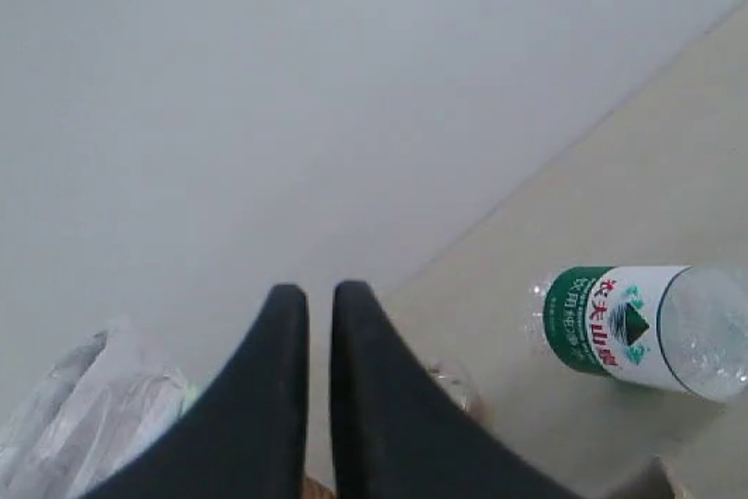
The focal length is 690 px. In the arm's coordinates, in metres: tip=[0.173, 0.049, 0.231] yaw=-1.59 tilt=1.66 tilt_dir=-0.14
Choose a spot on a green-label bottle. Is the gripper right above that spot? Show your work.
Green-label bottle: pixel (645, 331)
Going straight down, the gripper lands: below the picture
Error right in the picture ~ 0.026 m
Error up in the picture ~ 0.208 m
Picture right, in the arm's axes = (cos(yaw), sin(yaw)) = (cos(-1.59), sin(-1.59)) = (-0.019, -1.000)
Picture up, in the arm's axes = (-sin(yaw), cos(yaw)) = (1.000, -0.019)
Move = error right * picture right + error up * picture up = 0.026 * (-0.019, -1.000) + 0.208 * (1.000, -0.019) = (0.208, -0.030) m
Target = tip + move = (0.173, 0.049) + (0.208, -0.030) = (0.381, 0.019) m
Distance to move = sqrt(0.208**2 + (-0.030)**2) = 0.210 m
Lined up (within 0.02 m)? 0.210 >= 0.02, so no
